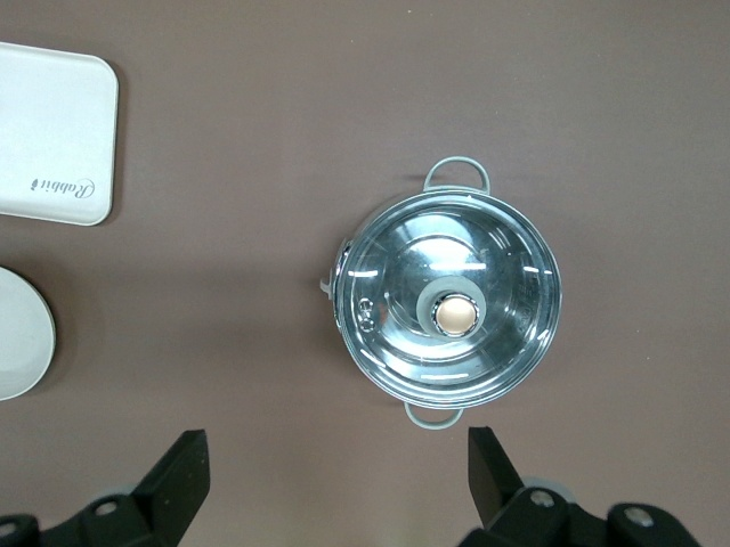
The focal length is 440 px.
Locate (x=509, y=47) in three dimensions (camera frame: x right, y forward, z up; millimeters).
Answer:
(181, 561, 292)

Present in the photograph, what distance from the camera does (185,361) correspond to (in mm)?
631

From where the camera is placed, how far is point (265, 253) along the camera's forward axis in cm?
60.6

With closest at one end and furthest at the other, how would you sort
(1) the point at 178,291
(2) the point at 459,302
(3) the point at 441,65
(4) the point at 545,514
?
(4) the point at 545,514 → (2) the point at 459,302 → (3) the point at 441,65 → (1) the point at 178,291

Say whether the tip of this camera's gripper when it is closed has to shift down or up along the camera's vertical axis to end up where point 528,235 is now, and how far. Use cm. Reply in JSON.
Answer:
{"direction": "up", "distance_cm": 10.3}

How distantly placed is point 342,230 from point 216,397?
30.3 cm

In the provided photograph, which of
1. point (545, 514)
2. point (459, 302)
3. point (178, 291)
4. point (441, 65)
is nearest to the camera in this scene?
point (545, 514)

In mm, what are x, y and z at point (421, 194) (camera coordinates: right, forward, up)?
(56, 466, 85)

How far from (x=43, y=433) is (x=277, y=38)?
66.0 cm

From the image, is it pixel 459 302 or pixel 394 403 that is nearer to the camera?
pixel 459 302

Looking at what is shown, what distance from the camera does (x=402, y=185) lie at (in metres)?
0.589

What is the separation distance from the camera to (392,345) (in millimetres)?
509

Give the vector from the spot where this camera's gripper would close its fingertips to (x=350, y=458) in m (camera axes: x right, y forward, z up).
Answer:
(-0.014, 0.481, -0.209)

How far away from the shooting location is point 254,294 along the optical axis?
615 mm

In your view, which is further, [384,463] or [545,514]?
[384,463]

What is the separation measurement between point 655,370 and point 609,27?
1.520 ft

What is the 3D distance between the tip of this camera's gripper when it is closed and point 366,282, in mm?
361

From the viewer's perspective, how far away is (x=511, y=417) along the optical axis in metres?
0.630

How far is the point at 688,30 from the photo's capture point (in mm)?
552

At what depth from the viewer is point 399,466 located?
2.116 feet

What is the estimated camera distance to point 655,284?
23.55 inches

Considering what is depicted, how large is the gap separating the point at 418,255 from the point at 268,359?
25.8 cm

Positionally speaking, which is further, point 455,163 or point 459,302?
point 455,163

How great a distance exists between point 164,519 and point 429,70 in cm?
57.5

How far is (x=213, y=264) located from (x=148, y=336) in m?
0.144

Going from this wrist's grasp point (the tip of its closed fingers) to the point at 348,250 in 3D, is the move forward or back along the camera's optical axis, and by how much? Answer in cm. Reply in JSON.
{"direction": "forward", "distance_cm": 32.0}

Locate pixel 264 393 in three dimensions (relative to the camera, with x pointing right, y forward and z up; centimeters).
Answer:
(-14.9, 63.4, -17.1)
